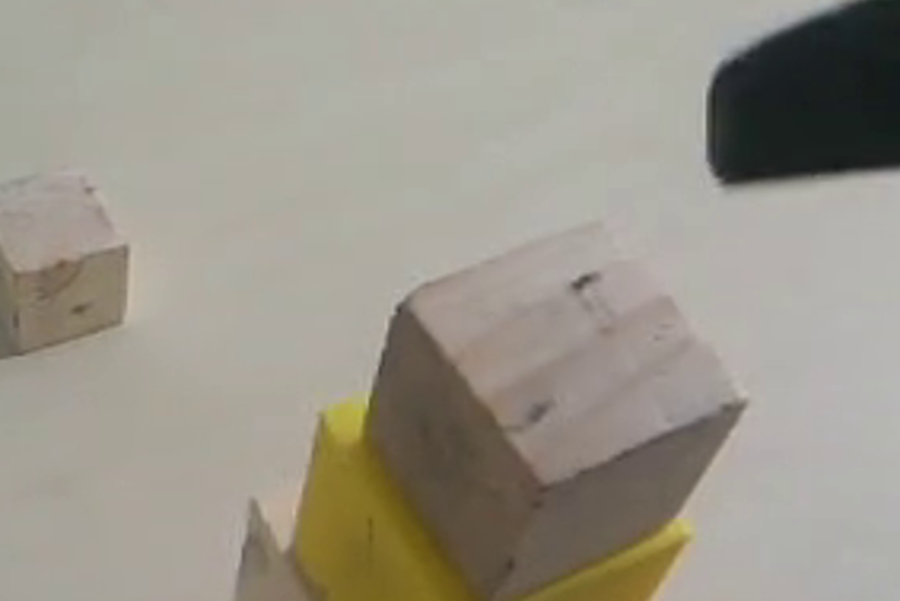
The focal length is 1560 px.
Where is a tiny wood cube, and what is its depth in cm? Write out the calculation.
Pixel: (49, 259)
Opposite edges: (31, 180), (76, 339)
Apparent size = √((76 - 31)² + (339 - 180)²) = 165 px
Actual size ≈ 5.4 cm
Depth = focal length × actual size / apparent size = 1560 × 5.4 / 165 = 51.1 cm
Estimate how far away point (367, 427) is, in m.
0.336
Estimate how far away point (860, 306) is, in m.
0.574
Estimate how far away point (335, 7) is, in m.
0.641
